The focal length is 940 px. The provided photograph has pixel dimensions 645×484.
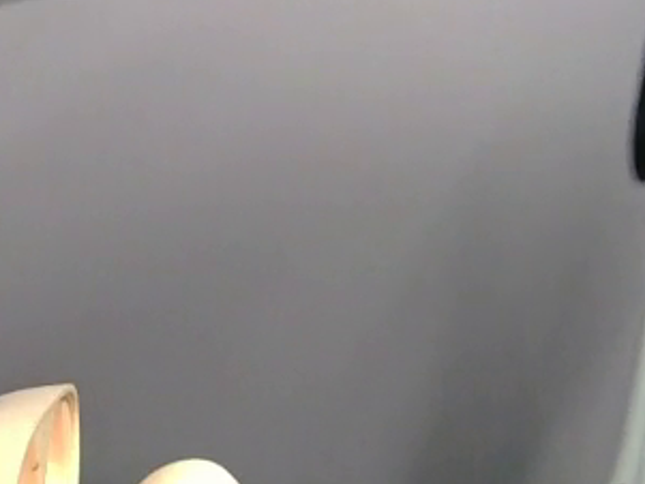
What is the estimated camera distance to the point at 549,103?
2.309 feet

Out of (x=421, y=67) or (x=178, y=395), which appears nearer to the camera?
(x=421, y=67)

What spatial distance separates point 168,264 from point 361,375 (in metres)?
0.18

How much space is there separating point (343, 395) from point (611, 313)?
8.32 inches

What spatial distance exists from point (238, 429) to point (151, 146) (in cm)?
24.7

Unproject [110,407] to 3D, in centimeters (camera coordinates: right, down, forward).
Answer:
(-18.3, 14.3, 79.3)

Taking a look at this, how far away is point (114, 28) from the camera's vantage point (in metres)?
0.71

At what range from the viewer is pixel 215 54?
714mm

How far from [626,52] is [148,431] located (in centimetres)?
47.9

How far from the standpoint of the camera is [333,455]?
2.579 feet

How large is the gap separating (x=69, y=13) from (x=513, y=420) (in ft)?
1.55

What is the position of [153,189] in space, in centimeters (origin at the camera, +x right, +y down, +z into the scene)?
(-13.8, -4.2, 74.4)

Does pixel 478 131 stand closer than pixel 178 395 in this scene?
Yes

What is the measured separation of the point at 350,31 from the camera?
70.2 cm

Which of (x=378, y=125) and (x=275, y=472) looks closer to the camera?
(x=378, y=125)

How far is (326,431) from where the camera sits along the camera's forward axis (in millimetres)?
782

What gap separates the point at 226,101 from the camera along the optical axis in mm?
722

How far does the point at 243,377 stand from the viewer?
2.547ft

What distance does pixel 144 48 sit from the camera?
0.72m

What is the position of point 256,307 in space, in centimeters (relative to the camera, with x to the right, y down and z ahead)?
(-5.6, 5.2, 76.1)

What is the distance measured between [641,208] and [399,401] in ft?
0.76
